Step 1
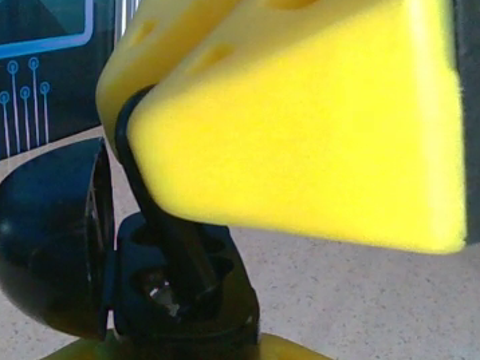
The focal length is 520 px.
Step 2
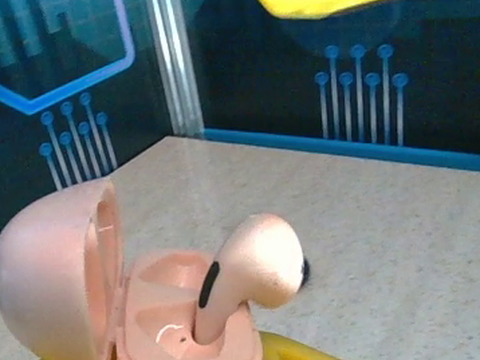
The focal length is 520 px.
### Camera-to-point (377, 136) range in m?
About 0.765 m from the camera.

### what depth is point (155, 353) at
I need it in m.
Close to 0.066 m.

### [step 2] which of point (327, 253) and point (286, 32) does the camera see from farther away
The more distant is point (286, 32).

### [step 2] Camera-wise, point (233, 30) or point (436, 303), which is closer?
That's point (436, 303).

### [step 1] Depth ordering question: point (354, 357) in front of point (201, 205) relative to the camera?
No

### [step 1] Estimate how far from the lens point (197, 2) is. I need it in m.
0.075 m.

